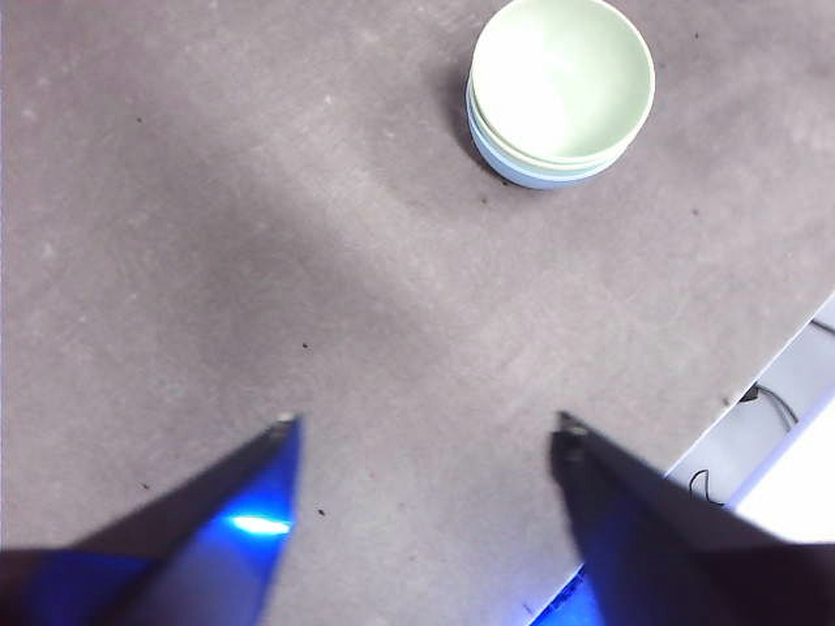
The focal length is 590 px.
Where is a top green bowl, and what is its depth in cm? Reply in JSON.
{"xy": [564, 74], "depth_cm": 51.0}
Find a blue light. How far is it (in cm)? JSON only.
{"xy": [253, 524], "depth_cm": 9.1}
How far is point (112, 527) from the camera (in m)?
0.073
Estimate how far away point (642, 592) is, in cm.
5.2
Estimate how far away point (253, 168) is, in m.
0.498
